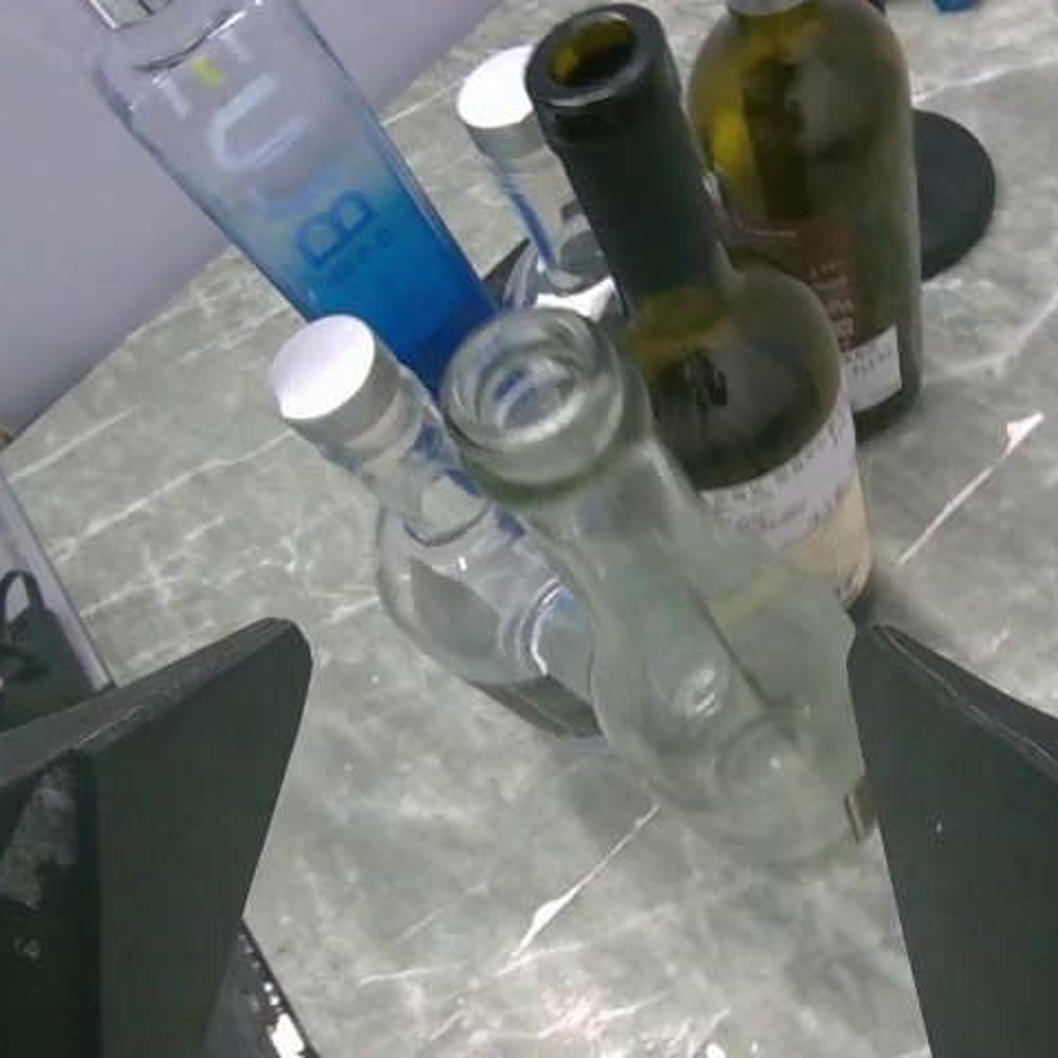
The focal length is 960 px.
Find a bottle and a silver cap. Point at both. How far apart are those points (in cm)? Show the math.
Bottle: pixel (223, 82), depth ≈ 26.7 cm
Silver cap: pixel (333, 375), depth ≈ 24.3 cm
Difference in the image plane ≈ 9.5 cm
Depth difference = 26.7 − 24.3 = 2.4 cm
Total distance = √(difference in the image plane² + depth difference²) = √(9.5² + 2.4²) = 9.8 cm
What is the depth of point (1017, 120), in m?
0.512
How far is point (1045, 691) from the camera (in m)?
0.385
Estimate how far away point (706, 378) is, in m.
0.251
